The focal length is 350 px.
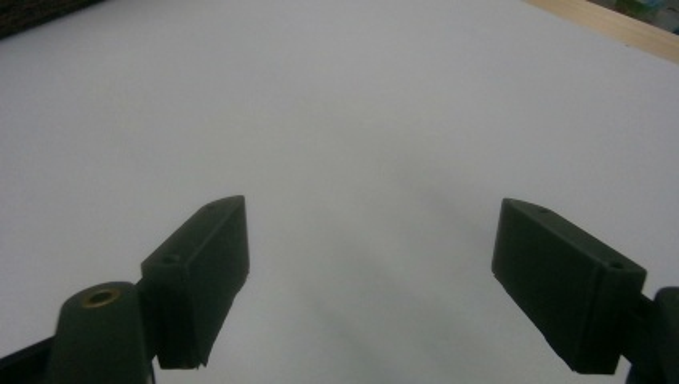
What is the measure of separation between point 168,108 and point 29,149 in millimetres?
93

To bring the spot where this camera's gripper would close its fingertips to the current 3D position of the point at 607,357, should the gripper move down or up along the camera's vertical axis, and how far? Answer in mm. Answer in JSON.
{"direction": "down", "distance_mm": 26}

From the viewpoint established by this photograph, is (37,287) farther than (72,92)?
No

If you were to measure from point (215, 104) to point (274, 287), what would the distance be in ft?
0.485

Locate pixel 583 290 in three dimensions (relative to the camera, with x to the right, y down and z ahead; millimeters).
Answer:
(50, 20, 71)

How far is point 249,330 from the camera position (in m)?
0.176

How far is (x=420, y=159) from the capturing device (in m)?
0.235

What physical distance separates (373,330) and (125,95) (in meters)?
0.245

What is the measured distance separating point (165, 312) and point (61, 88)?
28.6cm

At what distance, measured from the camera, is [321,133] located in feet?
0.805

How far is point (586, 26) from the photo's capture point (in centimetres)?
31.7

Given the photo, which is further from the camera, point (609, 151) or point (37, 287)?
point (609, 151)

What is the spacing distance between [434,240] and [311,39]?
0.675 feet

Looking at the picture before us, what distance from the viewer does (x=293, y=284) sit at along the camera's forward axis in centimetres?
18.9

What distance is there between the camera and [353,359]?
170 mm

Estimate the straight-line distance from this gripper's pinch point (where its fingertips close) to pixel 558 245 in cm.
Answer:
5.4

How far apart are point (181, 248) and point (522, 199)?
211mm

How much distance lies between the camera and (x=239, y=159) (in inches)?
9.15

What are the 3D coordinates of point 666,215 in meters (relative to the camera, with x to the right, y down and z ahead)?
(0.205, 0.014, 0.215)

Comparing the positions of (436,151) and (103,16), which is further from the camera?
(103,16)

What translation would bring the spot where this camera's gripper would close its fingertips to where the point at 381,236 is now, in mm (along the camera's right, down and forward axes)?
(17, 17, 93)

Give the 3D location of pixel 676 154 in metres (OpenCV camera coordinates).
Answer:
(0.235, -0.027, 0.240)

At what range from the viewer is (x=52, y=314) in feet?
0.583

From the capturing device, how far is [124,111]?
253mm

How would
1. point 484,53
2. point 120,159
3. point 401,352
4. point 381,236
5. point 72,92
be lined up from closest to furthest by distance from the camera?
point 401,352 → point 381,236 → point 120,159 → point 72,92 → point 484,53

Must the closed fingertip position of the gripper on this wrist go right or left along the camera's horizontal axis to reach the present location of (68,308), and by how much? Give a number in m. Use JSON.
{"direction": "left", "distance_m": 0.057}

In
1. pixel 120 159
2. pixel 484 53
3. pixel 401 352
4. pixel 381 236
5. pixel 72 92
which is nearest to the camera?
pixel 401 352
